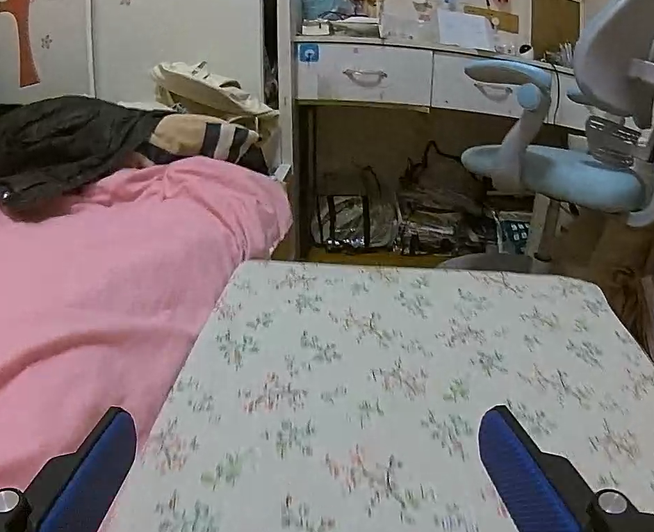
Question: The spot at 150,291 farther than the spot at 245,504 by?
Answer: around 18.8cm

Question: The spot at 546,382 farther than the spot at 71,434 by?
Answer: around 12.6cm

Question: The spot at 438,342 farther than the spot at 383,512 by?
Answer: around 17.9cm

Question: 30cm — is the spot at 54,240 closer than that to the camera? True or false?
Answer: false

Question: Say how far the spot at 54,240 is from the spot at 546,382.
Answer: around 59.7cm

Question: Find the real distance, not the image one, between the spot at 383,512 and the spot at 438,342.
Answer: around 21.2cm

